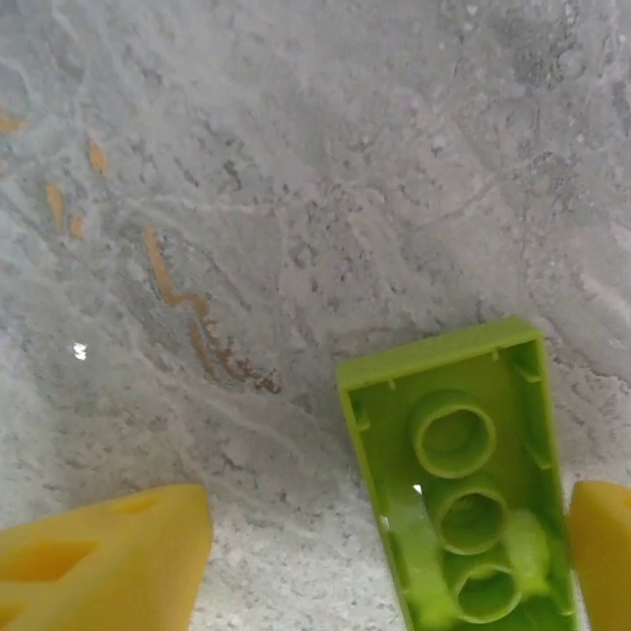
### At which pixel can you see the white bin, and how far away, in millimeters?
I don't see the white bin anywhere in the frame.

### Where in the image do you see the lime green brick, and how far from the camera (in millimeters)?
x=459, y=487, 88 mm

